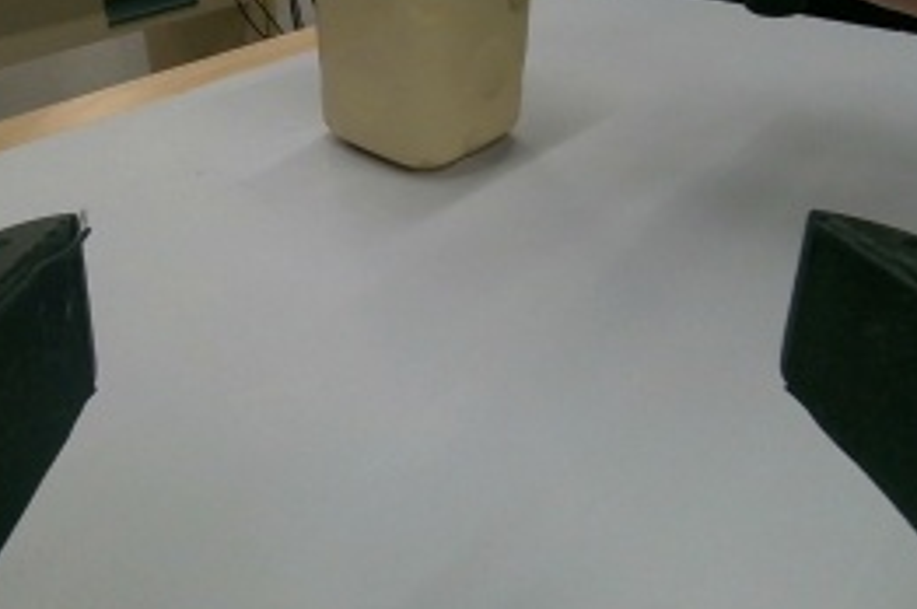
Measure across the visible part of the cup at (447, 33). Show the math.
Physical span ≈ 9.6 cm
Endpoints: (320, 33), (526, 33)
Apparent span = 526 - 320 = 206 px
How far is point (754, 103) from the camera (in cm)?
41.8
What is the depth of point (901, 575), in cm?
17.8
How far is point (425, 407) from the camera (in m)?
0.232
